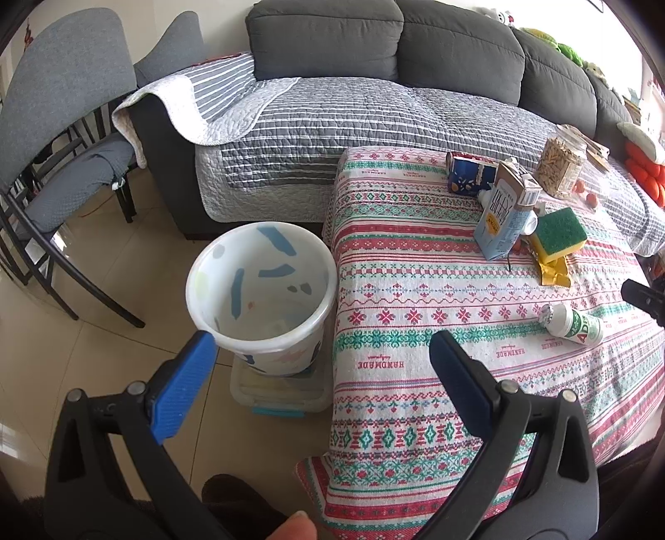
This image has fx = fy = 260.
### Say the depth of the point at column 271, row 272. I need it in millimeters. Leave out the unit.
419

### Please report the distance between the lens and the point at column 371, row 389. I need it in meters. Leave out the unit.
0.193

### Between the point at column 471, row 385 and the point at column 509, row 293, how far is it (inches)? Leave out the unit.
9.7

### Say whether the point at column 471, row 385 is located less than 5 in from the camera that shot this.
yes

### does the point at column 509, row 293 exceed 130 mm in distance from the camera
yes

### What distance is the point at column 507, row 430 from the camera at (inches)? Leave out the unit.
1.7

